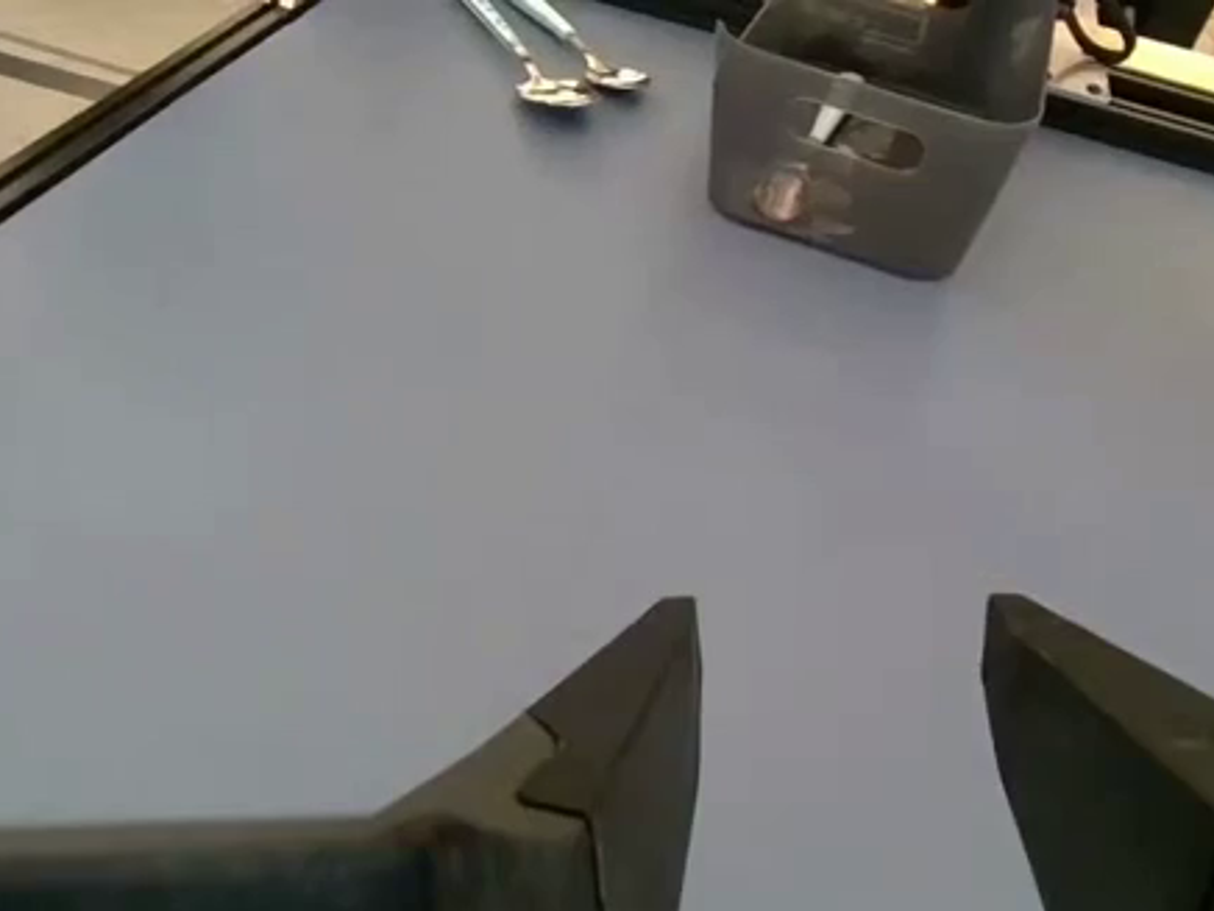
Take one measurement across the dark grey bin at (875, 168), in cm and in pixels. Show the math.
Real size: about 12.9 cm
Opposite edges: (711, 140), (1028, 140)
Size in the image = 1028 - 711 = 317 px
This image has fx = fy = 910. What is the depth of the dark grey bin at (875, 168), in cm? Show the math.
Depth = focal length * real size / size in the image = 910 * 12.9 / 317 = 37.0 cm
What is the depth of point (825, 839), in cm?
24.7
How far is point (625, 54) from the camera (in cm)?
50.4
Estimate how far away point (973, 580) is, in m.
0.311
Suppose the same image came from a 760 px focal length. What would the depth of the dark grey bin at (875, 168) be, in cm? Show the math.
Depth = focal length * real size / size in the image = 760 * 12.9 / 317 = 30.9 cm
